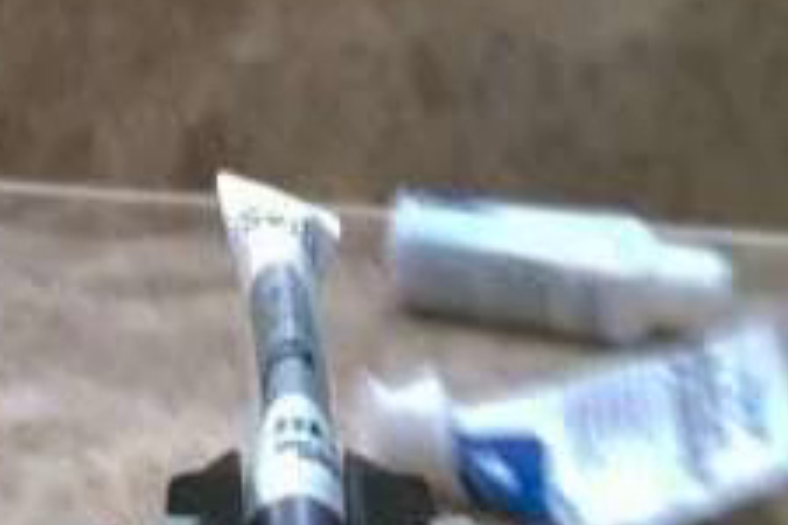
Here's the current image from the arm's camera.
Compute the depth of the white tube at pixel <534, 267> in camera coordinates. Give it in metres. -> 0.472
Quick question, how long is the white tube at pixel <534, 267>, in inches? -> 5.4
